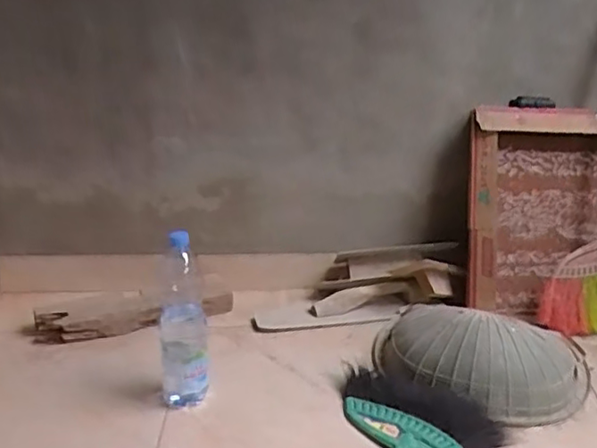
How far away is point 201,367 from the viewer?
1.144 meters

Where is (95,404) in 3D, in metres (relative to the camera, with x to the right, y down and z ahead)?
(-0.387, 0.346, 1.227)

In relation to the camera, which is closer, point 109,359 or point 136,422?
point 136,422

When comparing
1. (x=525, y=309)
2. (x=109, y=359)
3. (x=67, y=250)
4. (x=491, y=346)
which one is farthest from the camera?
(x=67, y=250)

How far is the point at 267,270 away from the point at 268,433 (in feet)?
1.814

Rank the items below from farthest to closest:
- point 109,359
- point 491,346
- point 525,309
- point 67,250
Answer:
point 67,250, point 525,309, point 109,359, point 491,346

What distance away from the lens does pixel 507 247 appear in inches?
60.21

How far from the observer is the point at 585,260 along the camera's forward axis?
4.907 feet

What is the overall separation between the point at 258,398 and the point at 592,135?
1037mm

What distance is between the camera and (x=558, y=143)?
153.7cm

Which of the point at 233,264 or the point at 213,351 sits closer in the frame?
the point at 213,351

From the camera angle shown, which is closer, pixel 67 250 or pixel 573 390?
pixel 573 390

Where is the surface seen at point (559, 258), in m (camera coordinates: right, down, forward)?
(0.641, 0.084, 1.511)

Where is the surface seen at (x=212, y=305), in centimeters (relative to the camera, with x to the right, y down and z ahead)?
(-20.9, 20.0, 155.1)

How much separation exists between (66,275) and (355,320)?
0.749 meters

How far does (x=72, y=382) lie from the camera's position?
1.292 metres

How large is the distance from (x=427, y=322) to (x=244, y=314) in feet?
1.566

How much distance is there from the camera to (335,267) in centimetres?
160.7

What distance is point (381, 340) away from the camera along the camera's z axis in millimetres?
1351

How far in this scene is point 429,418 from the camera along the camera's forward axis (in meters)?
1.131

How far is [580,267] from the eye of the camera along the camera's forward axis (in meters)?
1.492

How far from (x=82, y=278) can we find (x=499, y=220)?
3.468ft

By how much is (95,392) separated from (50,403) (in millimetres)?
84
